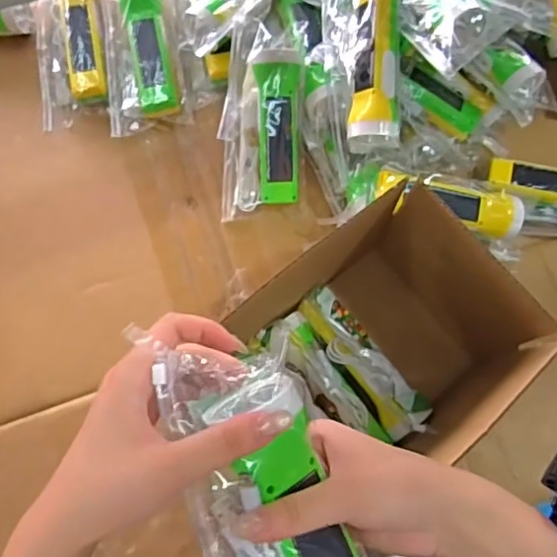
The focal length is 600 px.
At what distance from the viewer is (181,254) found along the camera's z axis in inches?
26.96

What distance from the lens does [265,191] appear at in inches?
26.59

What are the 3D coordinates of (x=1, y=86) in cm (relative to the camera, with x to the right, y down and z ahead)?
(-34.4, -23.9, 74.2)

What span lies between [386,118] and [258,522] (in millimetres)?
425

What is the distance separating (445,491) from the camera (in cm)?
32.2

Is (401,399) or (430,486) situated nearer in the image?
(430,486)

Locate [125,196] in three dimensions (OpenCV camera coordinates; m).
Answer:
(-0.179, -0.096, 0.705)

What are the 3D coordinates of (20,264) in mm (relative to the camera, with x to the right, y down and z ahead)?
(-296, -16, 693)

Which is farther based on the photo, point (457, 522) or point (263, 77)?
point (263, 77)

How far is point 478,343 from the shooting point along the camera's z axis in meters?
0.631

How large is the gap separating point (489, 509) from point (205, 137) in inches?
20.65

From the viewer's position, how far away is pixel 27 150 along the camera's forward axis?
721mm

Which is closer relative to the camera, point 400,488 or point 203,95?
point 400,488

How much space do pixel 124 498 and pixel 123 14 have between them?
621mm

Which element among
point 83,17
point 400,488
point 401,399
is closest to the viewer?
point 400,488

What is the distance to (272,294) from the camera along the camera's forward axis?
1.594ft

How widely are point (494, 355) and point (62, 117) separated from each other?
1.870 ft

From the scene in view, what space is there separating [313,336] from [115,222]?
10.67 inches

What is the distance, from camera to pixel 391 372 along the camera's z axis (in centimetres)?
58.2

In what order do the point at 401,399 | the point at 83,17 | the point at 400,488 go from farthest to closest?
1. the point at 83,17
2. the point at 401,399
3. the point at 400,488

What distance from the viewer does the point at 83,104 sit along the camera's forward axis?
71.8 cm

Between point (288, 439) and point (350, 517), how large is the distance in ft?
0.161

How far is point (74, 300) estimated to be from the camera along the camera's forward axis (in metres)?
0.679
